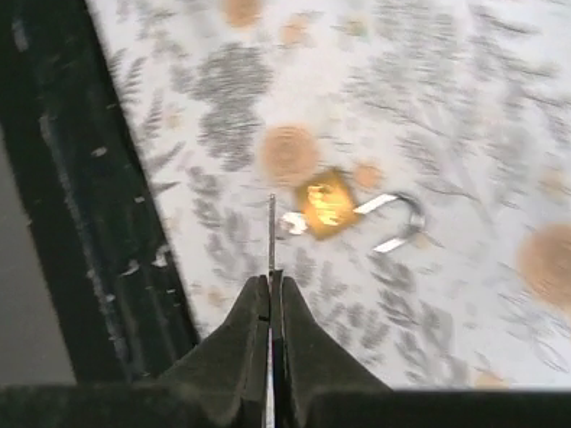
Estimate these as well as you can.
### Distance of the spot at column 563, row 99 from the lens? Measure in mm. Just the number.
295

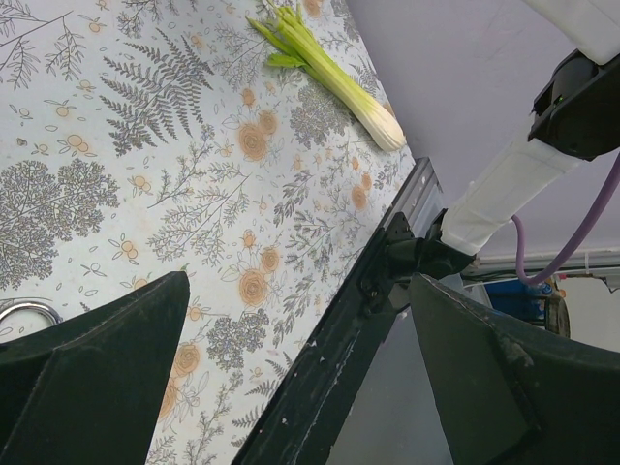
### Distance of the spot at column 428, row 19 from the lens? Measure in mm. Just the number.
644

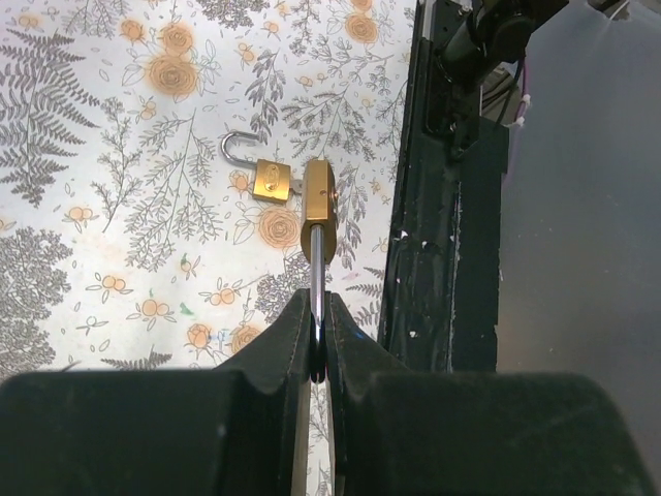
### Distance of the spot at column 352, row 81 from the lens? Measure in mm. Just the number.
433

